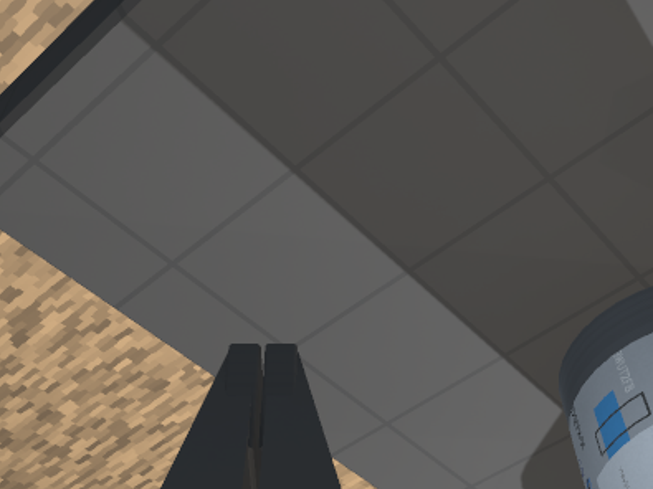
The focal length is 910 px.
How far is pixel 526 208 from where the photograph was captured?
0.22 metres

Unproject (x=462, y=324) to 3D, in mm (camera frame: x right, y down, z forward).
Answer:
(36, 22, 244)

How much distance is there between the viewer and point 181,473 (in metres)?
0.12

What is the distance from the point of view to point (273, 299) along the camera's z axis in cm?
23.7

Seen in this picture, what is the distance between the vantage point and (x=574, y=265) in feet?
0.76

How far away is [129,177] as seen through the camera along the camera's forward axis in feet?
0.70

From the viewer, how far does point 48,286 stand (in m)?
1.23

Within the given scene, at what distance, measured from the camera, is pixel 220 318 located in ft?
0.79

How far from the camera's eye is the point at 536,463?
0.28 meters

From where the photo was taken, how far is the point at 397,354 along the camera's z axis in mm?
251
